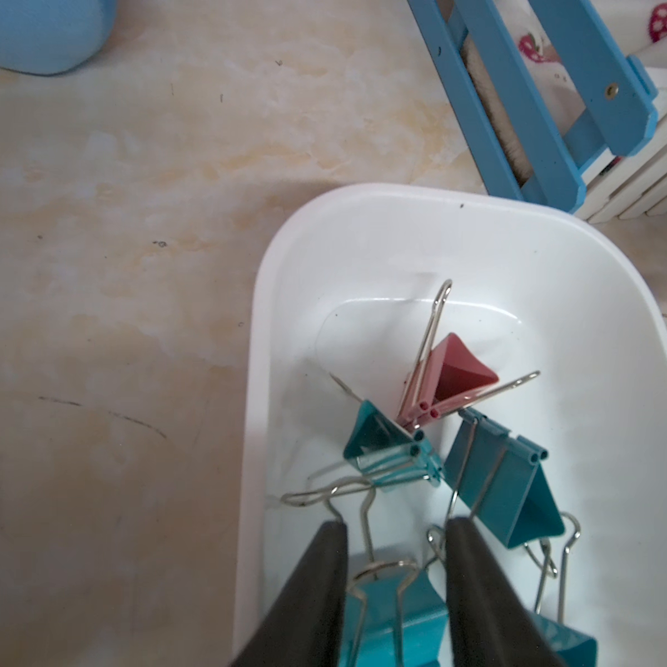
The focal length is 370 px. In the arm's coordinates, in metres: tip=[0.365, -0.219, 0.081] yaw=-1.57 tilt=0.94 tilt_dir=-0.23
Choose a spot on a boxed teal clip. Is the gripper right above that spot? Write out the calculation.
Boxed teal clip: pixel (397, 617)
Spot straight below the gripper: (341, 531)
Error right in the image ≈ 0.015 m
Error up in the image ≈ -0.023 m
Image right, in the arm's axes = (cos(yaw), sin(yaw)) = (cos(-1.57), sin(-1.57)) = (0.001, -1.000)
Image up, in the arm's axes = (-sin(yaw), cos(yaw)) = (1.000, 0.001)
Move = error right × image right + error up × image up = 0.015 × (0.001, -1.000) + (-0.023) × (1.000, 0.001) = (-0.023, -0.015) m
New position = tip + move = (0.365, -0.219) + (-0.023, -0.015) = (0.342, -0.234) m
Distance to move = √((-0.023)² + (-0.015)²) = 0.027 m
Lined up (within 0.02 m)? 0.027 ≥ 0.02, so no
